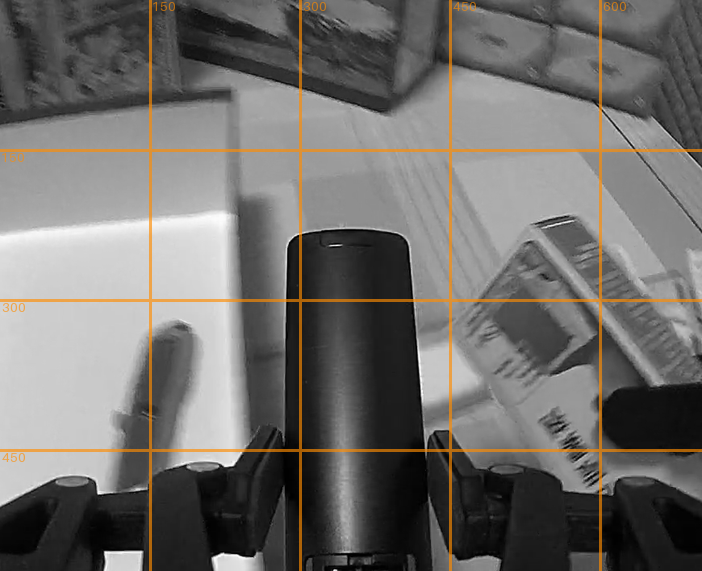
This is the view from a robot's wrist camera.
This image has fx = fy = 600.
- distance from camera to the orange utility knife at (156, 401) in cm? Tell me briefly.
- 34.7 cm from the camera.
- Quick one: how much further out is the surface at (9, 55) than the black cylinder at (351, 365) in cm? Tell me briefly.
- Around 27.9 cm deeper.
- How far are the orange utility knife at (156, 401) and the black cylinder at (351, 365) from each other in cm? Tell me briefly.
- roughly 22.9 cm
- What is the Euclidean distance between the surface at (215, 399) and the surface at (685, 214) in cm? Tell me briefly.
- 46.6 cm
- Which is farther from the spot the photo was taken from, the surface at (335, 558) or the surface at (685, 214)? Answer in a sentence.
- I'd go with the surface at (685, 214).
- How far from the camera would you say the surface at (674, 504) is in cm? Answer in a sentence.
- The surface at (674, 504) sits about 8.2 cm away.
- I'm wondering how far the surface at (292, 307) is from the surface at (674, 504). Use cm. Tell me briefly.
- 11.8 cm
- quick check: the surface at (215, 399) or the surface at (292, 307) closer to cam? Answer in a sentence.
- The surface at (292, 307) is nearer the lens.
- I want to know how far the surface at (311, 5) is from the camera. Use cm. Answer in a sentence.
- I'd say 54.7 cm.
